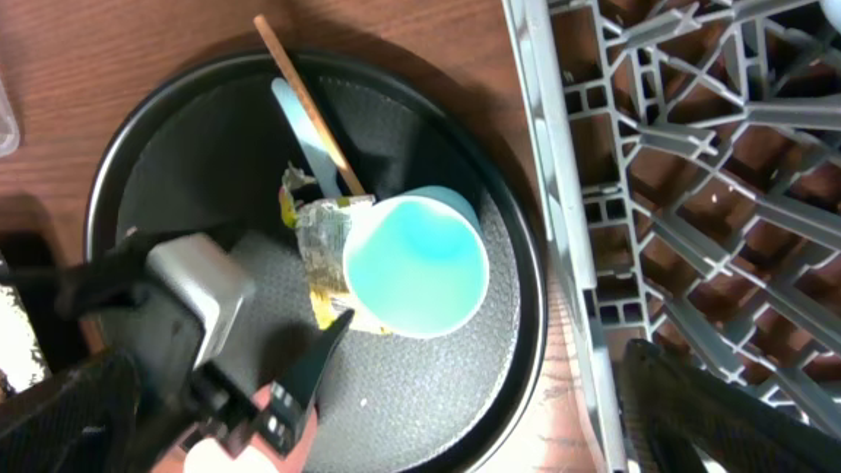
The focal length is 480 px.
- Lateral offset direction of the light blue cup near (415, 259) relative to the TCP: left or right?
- right
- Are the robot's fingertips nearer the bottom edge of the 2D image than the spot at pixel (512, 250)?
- yes
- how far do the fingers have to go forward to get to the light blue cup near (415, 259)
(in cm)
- about 20.0 centimeters
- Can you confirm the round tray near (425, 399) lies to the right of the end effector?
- yes
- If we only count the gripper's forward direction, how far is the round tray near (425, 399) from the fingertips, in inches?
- about 7.6 inches
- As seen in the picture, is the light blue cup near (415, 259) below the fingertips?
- no
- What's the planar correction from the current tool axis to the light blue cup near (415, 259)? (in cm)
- right by 2.4 centimeters, then down by 9.0 centimeters
